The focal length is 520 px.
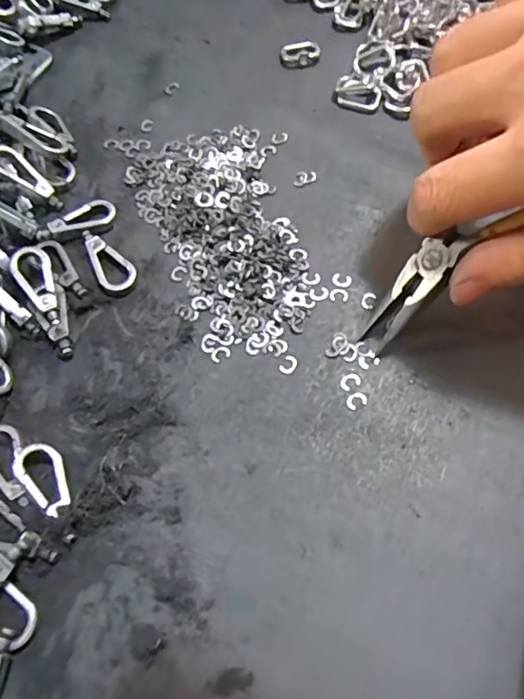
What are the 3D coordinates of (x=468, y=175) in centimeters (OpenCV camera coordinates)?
(6.2, -5.2, 15.7)

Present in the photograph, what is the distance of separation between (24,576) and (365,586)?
0.115 metres

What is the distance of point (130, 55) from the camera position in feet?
0.973

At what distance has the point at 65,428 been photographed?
0.202 meters

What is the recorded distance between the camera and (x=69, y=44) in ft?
0.997

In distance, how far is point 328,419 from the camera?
0.659 ft

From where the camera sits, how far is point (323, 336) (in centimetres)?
21.6

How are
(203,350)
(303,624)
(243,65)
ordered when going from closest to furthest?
1. (303,624)
2. (203,350)
3. (243,65)

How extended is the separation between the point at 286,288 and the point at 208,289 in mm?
33

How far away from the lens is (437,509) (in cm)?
18.6

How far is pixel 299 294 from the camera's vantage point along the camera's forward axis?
223 mm

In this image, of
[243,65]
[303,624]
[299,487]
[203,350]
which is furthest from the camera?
[243,65]

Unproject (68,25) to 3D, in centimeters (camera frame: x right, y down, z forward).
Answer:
(-11.4, -19.0, 30.6)

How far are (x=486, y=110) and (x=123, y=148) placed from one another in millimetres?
180

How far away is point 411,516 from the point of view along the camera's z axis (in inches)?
7.31

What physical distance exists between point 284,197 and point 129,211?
0.243 feet

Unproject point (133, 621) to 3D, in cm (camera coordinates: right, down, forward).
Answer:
(-4.3, 9.0, 17.2)

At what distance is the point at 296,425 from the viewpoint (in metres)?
0.200

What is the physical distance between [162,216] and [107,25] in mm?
153

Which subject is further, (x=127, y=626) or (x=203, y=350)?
(x=203, y=350)

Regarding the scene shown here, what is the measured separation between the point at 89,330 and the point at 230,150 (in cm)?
11.2

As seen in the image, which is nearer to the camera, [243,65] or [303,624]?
[303,624]

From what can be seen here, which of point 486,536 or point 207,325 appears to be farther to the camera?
point 207,325
